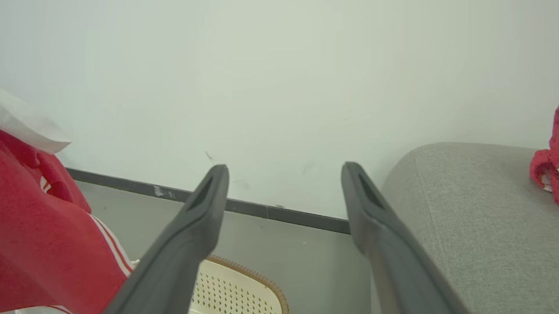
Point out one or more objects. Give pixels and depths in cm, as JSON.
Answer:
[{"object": "cream basket", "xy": [240, 302], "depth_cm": 50.8}]

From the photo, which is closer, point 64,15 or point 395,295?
point 395,295

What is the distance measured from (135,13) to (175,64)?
0.416ft

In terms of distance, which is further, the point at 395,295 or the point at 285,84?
the point at 285,84

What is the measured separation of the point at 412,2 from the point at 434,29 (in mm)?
54

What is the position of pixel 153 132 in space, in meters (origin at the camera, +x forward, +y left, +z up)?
(0.733, 0.328, 0.065)

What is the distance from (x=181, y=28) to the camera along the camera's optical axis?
567 mm

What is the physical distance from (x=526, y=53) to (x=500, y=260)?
0.358 m

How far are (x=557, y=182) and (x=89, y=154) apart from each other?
1.043 m

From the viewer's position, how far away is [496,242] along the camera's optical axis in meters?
0.276

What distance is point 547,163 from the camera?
0.311 m

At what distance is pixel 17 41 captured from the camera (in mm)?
697

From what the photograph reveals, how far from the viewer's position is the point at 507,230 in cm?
28.6

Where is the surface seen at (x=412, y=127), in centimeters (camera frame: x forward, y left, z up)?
(54.7, -25.0, 5.5)

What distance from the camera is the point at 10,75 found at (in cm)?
77.0

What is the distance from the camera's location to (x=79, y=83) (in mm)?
716

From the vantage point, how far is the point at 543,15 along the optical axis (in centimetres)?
40.7

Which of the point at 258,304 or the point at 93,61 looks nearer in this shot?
the point at 258,304
